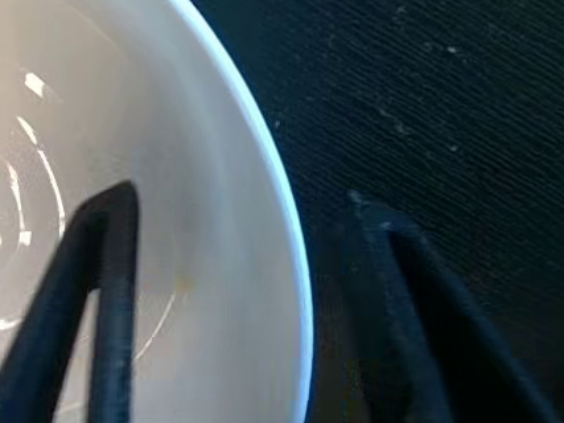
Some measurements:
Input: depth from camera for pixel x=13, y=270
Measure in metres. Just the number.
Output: 0.140
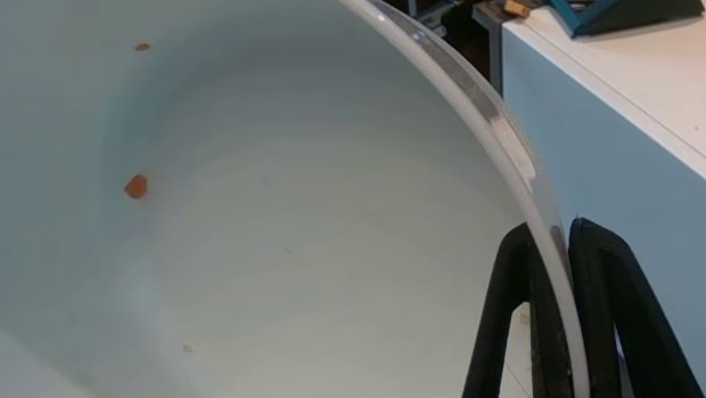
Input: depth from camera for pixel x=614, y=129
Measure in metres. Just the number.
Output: 0.607
